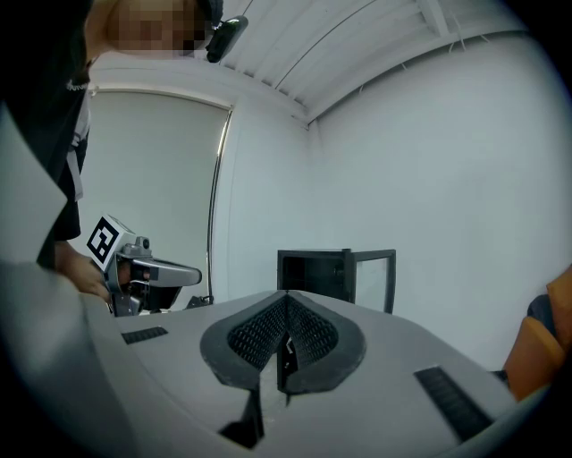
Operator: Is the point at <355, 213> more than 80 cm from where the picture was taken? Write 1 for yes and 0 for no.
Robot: 1
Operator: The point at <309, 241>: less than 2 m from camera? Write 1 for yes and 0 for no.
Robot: 1
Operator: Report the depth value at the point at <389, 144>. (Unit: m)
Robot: 0.881 m
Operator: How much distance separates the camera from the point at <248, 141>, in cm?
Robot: 111.9 cm
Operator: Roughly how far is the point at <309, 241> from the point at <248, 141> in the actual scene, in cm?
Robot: 116.1 cm
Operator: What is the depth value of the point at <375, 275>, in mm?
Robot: 596 mm
